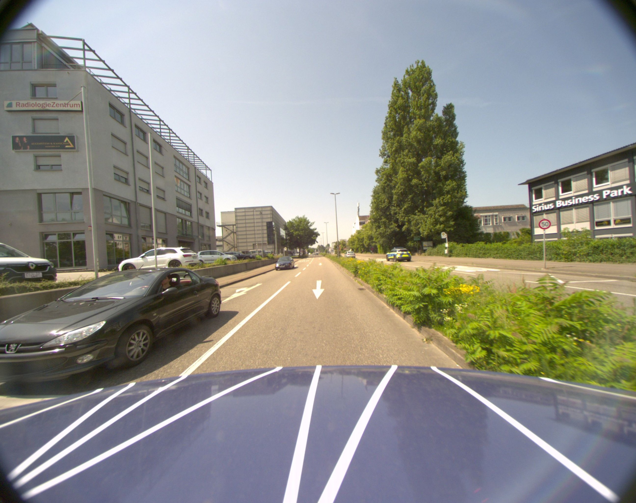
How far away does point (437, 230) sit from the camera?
110ft

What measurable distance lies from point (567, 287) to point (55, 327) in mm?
13950

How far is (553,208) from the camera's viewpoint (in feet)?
91.1

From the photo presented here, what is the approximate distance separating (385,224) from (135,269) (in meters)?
34.7

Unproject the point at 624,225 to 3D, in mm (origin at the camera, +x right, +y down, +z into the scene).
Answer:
(29510, -2762, 21597)

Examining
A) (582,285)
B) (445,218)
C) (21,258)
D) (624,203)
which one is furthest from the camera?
(445,218)

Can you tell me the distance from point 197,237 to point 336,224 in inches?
926

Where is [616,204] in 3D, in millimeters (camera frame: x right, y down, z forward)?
(29405, -4905, 22051)

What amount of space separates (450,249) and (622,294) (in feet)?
73.4

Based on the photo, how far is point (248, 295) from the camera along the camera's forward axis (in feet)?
31.0

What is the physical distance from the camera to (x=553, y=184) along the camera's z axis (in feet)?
91.3

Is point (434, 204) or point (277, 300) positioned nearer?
point (277, 300)

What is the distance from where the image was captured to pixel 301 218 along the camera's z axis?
75744 millimetres

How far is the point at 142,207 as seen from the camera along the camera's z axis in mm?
24196

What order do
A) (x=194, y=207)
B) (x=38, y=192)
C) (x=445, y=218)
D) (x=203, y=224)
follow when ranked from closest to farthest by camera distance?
(x=38, y=192) → (x=445, y=218) → (x=194, y=207) → (x=203, y=224)

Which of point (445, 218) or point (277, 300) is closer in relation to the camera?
point (277, 300)

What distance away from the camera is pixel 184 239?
1285 inches

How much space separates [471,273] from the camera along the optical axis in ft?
45.4

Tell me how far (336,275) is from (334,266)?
8.75 meters

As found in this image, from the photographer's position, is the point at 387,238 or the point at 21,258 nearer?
the point at 21,258

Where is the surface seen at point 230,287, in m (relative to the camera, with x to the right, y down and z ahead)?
(-5.06, 1.88, 12.71)

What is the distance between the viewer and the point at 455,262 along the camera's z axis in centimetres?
2099

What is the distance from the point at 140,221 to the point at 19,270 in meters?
20.5
